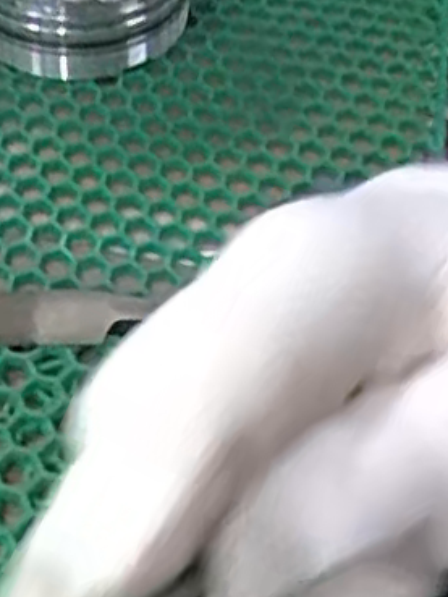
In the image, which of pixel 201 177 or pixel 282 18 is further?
pixel 282 18

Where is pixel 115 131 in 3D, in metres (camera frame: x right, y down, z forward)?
(-0.040, -0.062, 0.337)

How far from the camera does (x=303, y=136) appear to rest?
13.45 inches

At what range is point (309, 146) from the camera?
339 mm

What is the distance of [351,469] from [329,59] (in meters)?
0.262

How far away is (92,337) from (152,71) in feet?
0.431

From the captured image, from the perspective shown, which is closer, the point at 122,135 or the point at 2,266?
the point at 2,266

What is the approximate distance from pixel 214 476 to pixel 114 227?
0.193 metres

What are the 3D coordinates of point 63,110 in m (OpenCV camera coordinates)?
(-0.060, -0.071, 0.340)

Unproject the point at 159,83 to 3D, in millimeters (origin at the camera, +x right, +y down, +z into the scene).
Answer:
(-25, -84, 354)

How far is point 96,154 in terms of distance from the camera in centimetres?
33.0

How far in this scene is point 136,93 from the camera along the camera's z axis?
1.147ft

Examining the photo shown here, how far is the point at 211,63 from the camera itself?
36.2 centimetres

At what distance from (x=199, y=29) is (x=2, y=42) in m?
0.081

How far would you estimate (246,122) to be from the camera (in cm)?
34.7

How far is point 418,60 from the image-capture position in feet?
1.236

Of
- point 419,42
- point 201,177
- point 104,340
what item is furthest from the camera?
point 419,42

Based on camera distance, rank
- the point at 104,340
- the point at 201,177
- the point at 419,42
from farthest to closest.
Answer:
the point at 419,42
the point at 201,177
the point at 104,340

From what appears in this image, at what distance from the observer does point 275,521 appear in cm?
13.8

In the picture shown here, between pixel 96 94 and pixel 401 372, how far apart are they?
0.233m

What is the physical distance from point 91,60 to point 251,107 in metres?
0.064

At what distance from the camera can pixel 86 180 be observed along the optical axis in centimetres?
32.2

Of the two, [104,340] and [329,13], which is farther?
[329,13]
